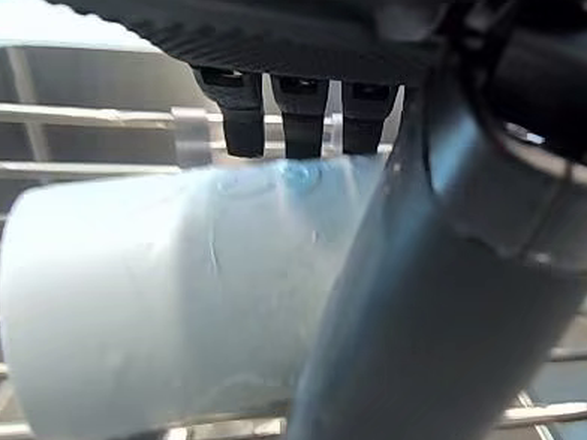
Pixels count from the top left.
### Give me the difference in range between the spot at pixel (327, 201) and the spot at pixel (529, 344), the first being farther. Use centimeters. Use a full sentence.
The depth of the spot at pixel (327, 201) exceeds that of the spot at pixel (529, 344) by 4.6 cm.

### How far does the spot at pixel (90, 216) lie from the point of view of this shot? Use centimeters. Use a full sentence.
From the viewpoint of this photo, the spot at pixel (90, 216) is 10.8 cm away.

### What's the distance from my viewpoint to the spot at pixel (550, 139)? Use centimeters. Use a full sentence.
The spot at pixel (550, 139) has a depth from the camera of 5.5 cm.

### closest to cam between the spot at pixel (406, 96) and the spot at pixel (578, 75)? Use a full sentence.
Between the spot at pixel (406, 96) and the spot at pixel (578, 75), the one more in the foreground is the spot at pixel (578, 75).

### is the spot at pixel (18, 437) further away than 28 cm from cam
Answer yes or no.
No

